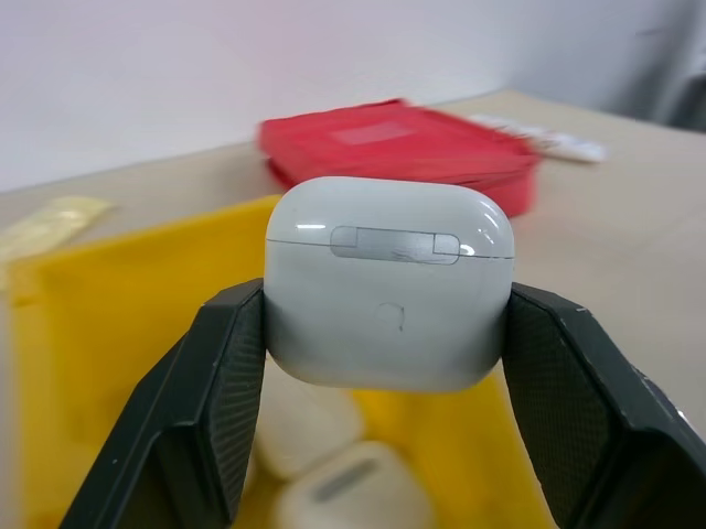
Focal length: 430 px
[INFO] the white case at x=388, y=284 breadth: 2 in
